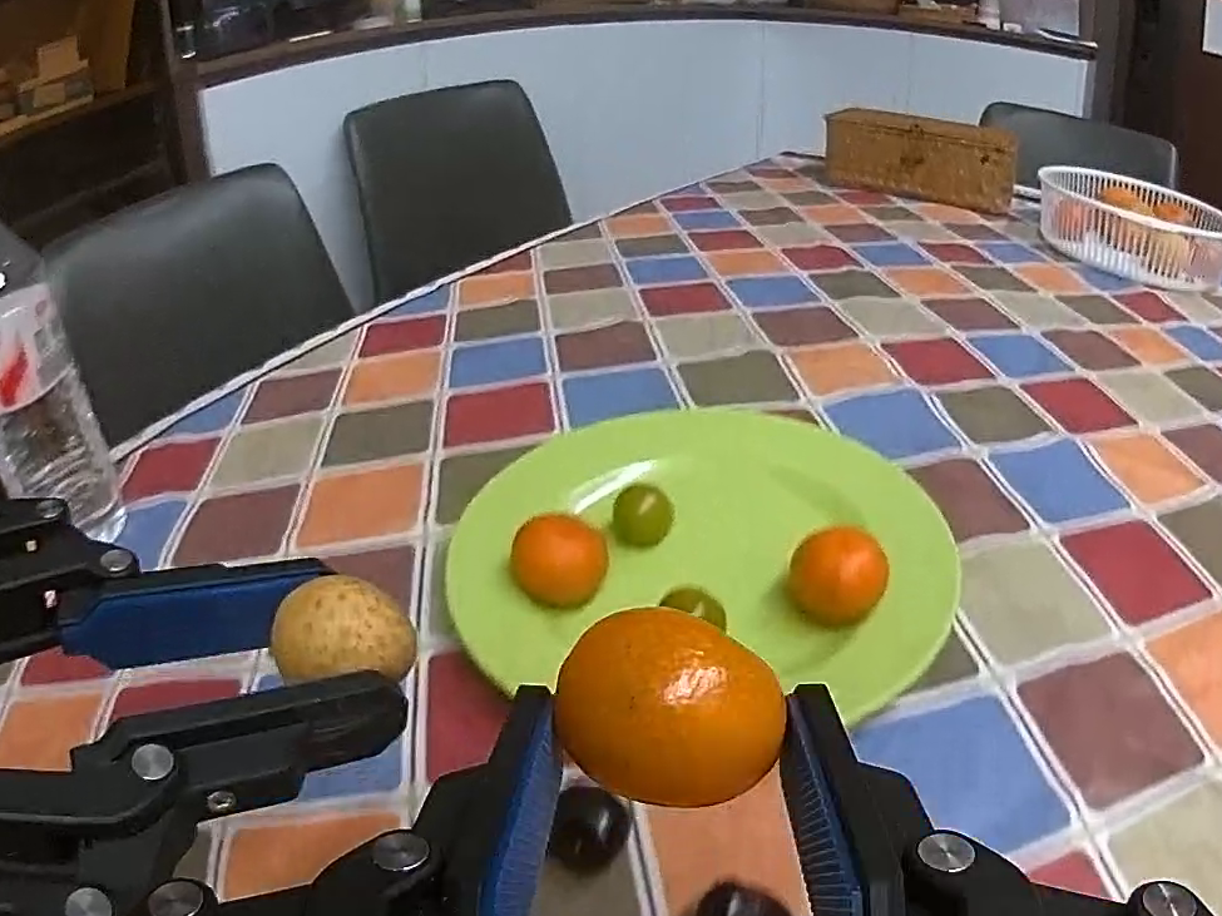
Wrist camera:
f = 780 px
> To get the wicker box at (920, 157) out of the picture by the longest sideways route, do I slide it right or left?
Left
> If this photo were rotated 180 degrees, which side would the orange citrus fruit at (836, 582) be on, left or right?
Left
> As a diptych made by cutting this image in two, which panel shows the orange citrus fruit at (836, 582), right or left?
Right
